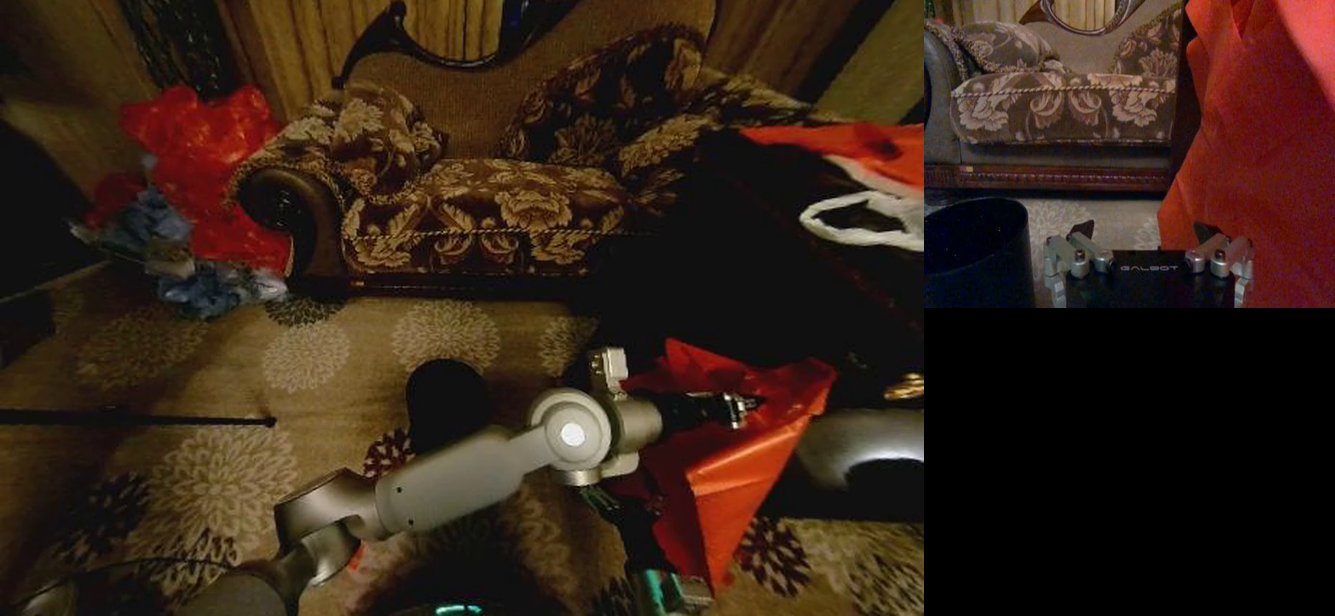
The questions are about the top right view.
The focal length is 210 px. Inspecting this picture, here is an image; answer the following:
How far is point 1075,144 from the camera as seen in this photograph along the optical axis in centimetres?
88.0

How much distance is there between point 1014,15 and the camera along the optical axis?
2.061 m

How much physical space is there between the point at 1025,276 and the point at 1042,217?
54.3 centimetres

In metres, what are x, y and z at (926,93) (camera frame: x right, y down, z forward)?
(-0.843, -0.201, 0.854)

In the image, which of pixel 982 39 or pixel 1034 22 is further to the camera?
pixel 1034 22

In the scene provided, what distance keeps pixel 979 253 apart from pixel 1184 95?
2.057 ft

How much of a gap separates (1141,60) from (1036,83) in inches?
30.54

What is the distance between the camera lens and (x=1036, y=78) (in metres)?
0.860

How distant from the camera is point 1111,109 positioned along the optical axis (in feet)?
2.819

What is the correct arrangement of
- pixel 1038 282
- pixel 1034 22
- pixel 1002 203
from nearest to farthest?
pixel 1002 203 → pixel 1038 282 → pixel 1034 22

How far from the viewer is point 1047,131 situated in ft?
2.792

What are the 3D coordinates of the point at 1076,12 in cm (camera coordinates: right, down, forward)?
(-56.5, -111.2, 209.9)

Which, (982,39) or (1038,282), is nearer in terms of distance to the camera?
(1038,282)

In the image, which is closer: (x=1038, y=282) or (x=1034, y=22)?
(x=1038, y=282)

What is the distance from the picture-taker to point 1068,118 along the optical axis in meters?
0.851

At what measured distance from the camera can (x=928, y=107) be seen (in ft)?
2.842

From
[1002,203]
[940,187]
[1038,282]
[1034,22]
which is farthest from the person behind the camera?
[1034,22]

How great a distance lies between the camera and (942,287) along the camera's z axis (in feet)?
1.099

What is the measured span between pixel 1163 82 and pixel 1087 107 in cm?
33.5

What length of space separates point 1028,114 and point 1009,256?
1.826 ft

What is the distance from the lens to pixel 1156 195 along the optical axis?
1.168 m

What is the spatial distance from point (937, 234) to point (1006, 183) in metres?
0.531

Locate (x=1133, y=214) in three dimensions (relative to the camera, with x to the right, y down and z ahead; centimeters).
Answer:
(1.0, 20.0, 101.2)
